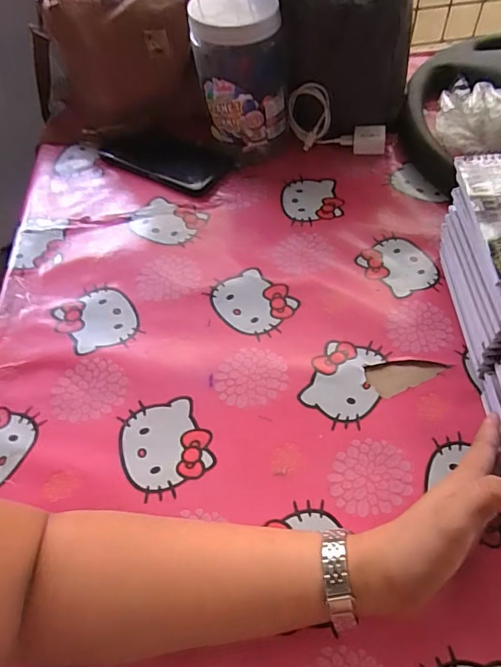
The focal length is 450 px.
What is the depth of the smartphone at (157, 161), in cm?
58.1
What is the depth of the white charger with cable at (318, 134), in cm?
58.4
